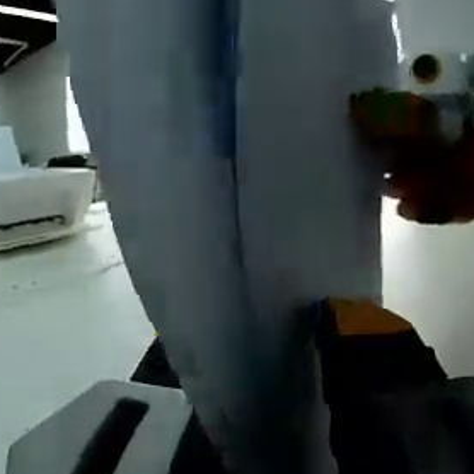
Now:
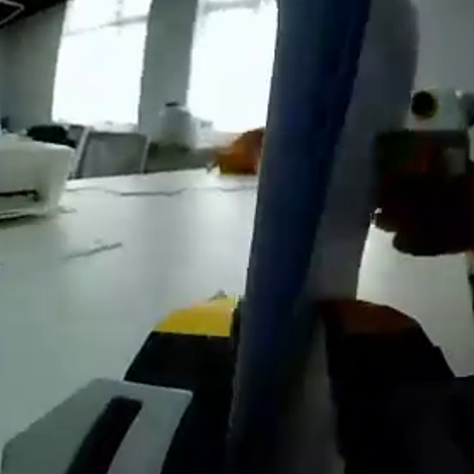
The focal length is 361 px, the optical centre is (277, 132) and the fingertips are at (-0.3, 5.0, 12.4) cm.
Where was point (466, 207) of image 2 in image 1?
[471, 171]
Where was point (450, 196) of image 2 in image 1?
[454, 161]
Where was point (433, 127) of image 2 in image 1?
[434, 90]
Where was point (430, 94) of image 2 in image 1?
[433, 57]
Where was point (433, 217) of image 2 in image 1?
[441, 184]
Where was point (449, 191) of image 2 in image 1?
[452, 156]
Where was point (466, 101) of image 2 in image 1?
[471, 64]
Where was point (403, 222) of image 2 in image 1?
[411, 192]
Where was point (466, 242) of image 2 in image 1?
out of view
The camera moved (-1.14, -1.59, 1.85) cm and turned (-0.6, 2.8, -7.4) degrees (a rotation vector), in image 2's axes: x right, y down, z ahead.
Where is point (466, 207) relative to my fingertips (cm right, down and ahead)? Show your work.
Same point in image 1: (471, 171)
Lens distortion: too large to triangulate
Depth ≈ 28.8 cm
Right of the camera ≈ 16.9 cm
Down from the camera ≈ 6.7 cm
Offset = (right, down, depth) − fingertips = (16.9, 6.7, 28.8) − (-0.3, 5.0, 12.4) = (17.2, 1.7, 16.4) cm
Would the fingertips close on that exact spot? no
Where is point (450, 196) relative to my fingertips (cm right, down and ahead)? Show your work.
Same point in image 1: (454, 161)
Lens distortion: too large to triangulate
Depth ≈ 27.5 cm
Right of the camera ≈ 14.5 cm
Down from the camera ≈ 5.4 cm
Offset = (right, down, depth) − fingertips = (14.5, 5.4, 27.5) − (-0.3, 5.0, 12.4) = (14.8, 0.4, 15.1) cm
Would the fingertips close on that exact spot? no
